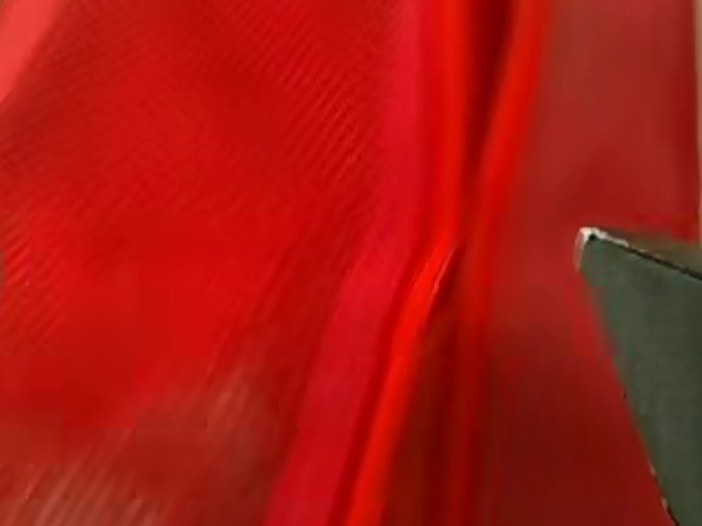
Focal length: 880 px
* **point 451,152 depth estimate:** 5.8 in.
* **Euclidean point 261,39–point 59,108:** 2.0 in.
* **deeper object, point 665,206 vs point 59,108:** Point 59,108.
